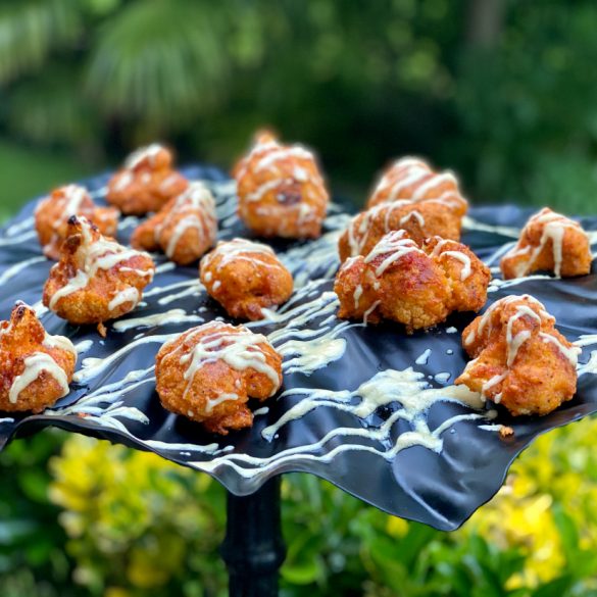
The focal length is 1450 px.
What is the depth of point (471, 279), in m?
0.58
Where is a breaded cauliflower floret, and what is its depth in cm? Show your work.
Position in the image: (411, 283)
Edge pixels: (334, 287), (489, 277)
Apparent size = √((489 − 334)² + (287 − 277)²) = 155 px
True size ≈ 6.2 cm
Distance from the camera = focal length × true size ÷ apparent size = 1450 × 6.2 ÷ 155 = 58.0 cm
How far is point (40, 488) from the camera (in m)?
0.73
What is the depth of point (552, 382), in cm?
54.8
